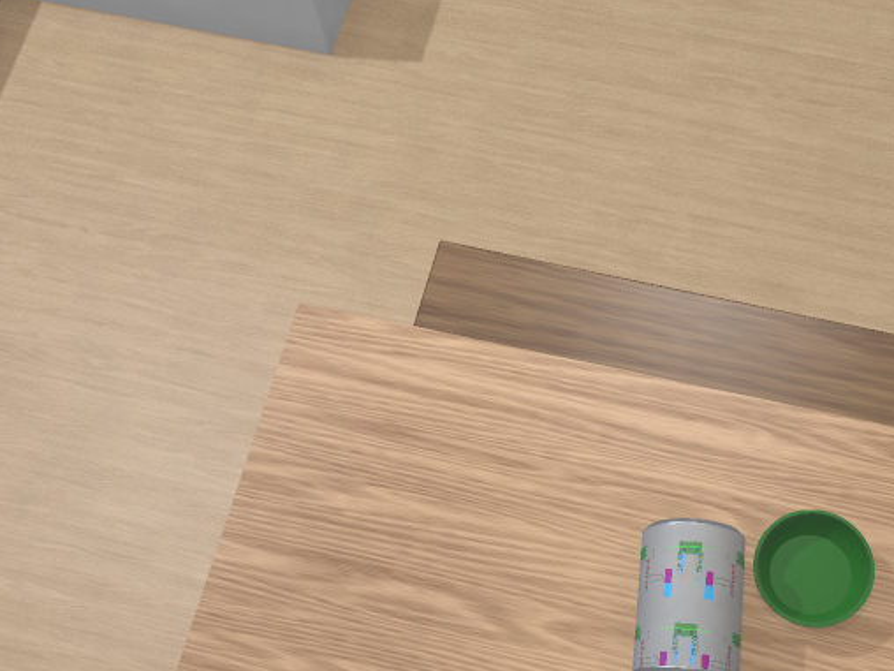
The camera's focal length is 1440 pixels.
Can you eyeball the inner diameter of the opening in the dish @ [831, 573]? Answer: Roughly 82 mm
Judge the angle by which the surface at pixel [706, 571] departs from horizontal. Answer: Roughly 15 deg
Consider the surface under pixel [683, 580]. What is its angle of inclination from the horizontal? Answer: Roughly 9 deg
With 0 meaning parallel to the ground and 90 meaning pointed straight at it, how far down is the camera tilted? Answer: Roughly 66 deg
